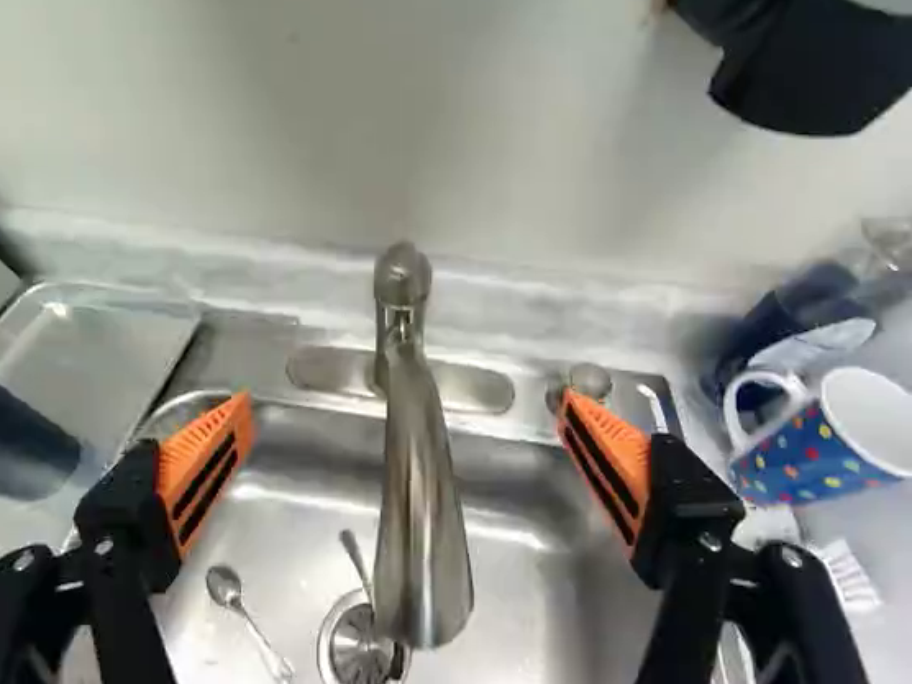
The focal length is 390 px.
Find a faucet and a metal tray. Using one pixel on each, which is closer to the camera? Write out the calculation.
Faucet: at (424, 510), depth ≈ 19.0 cm
Metal tray: at (94, 338), depth ≈ 47.6 cm
Compare the depths: 19.0 < 47.6
Closer: faucet
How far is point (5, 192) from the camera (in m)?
0.459
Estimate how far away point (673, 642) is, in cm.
8.2
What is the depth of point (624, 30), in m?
0.256
